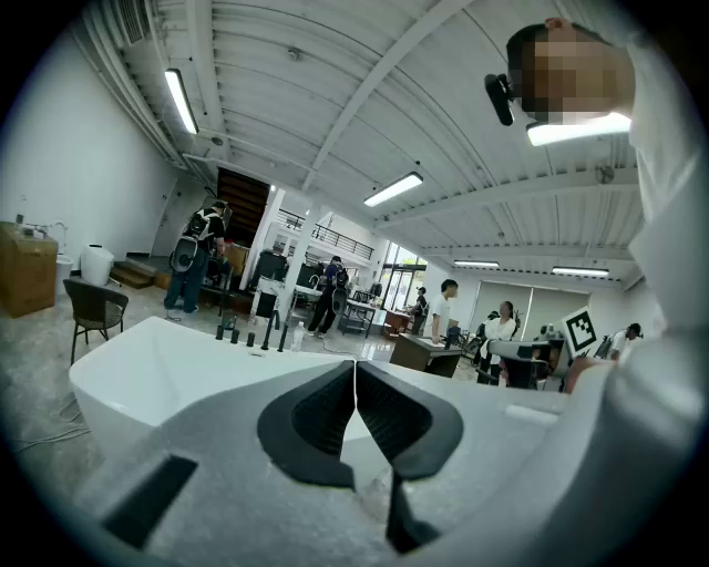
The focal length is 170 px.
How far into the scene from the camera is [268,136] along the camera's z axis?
1.859 meters

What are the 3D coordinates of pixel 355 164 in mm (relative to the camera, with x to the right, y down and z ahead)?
(13, -1743, 2207)

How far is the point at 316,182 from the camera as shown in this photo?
295.0 cm

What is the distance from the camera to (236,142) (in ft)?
6.428

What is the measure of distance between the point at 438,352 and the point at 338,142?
278.4 centimetres

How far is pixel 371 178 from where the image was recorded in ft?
8.027

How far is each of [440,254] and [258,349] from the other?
14.977 ft

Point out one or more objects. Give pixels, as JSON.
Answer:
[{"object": "railed gallery", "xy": [331, 237]}]

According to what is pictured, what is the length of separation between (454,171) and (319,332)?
11.024 ft

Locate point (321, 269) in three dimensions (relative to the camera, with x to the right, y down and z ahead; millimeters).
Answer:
(-751, -255, 3819)

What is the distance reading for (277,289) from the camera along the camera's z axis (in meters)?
2.659

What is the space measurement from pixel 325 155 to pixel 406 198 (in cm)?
153.7

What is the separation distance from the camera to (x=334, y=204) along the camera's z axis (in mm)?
3401

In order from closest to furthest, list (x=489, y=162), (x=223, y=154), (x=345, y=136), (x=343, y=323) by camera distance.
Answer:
(x=489, y=162) < (x=345, y=136) < (x=223, y=154) < (x=343, y=323)

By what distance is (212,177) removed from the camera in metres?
2.873

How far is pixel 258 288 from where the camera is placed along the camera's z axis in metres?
2.494

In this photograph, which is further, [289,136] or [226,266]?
[226,266]

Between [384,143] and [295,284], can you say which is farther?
[295,284]
